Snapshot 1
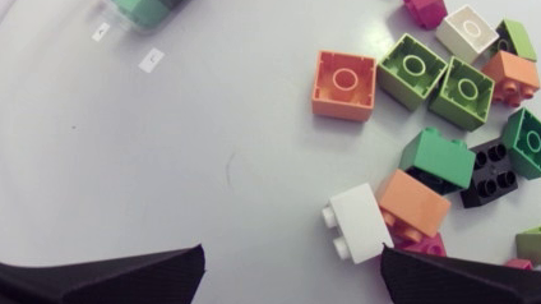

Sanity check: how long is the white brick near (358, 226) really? Measured along its longest side, the white brick near (358, 226) is about 3.2 cm.
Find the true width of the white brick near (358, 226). The white brick near (358, 226) has a width of 2.0 cm.
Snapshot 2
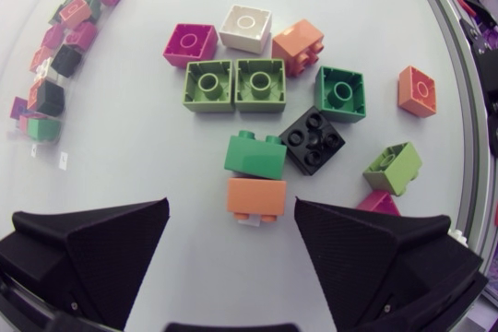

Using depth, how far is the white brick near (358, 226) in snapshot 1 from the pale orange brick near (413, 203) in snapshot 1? A straight line from the white brick near (358, 226) in snapshot 1 to the pale orange brick near (413, 203) in snapshot 1 would be 2.8 cm long.
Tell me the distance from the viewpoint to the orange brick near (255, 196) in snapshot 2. From where the picture was taken, the orange brick near (255, 196) in snapshot 2 is about 10.9 cm away.
